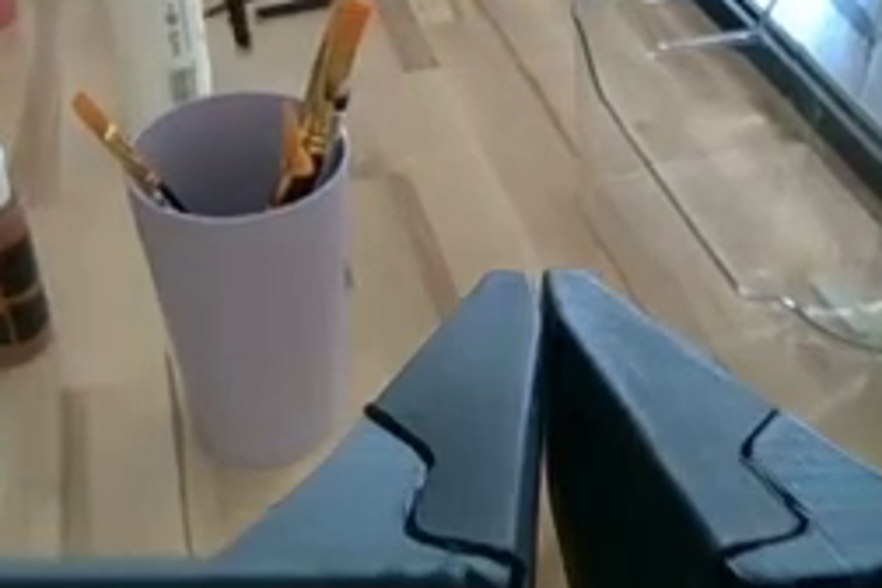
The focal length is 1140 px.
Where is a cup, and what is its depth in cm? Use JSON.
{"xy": [243, 260], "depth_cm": 37.5}
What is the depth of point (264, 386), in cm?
41.6
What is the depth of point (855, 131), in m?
0.607
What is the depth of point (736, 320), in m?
0.509
